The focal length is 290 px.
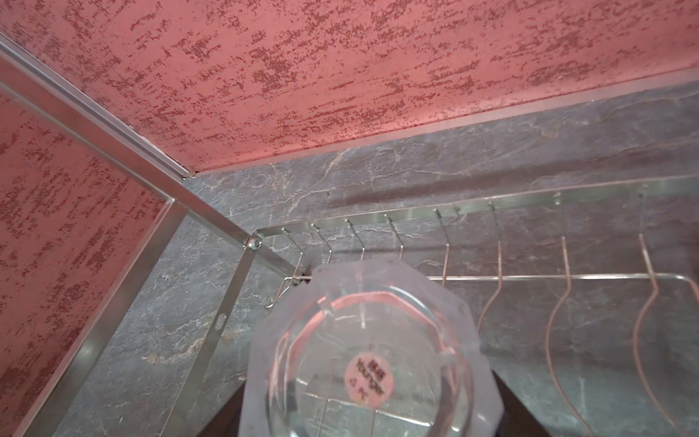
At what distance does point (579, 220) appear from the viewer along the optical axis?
0.206 meters

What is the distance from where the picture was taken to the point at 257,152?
0.558m

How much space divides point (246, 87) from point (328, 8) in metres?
0.179

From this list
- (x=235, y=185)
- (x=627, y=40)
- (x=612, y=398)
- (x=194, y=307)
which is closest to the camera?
(x=612, y=398)

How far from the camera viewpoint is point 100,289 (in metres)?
0.601

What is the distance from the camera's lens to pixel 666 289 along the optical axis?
16.3 centimetres

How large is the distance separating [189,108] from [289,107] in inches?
7.58

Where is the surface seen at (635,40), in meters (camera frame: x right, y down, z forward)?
(0.238, -0.138, 0.231)

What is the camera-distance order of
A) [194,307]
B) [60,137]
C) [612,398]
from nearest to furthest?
[612,398], [194,307], [60,137]

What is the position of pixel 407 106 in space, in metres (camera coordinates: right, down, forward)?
(0.073, -0.129, 0.360)

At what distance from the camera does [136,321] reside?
463 millimetres

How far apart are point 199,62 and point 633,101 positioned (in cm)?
48.0

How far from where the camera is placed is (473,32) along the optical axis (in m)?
0.266

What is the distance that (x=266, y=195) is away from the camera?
1.490 ft

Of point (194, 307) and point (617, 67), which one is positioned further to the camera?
point (194, 307)

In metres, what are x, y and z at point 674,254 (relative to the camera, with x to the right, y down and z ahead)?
(0.201, 0.021, 0.168)

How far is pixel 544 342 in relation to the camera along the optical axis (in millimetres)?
182

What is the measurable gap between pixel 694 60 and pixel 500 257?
225 millimetres

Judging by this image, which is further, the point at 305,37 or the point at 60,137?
the point at 60,137

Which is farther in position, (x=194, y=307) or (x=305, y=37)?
(x=194, y=307)

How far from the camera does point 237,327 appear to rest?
33.9 centimetres

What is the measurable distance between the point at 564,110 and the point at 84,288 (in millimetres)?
798

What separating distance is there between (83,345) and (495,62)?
0.386m
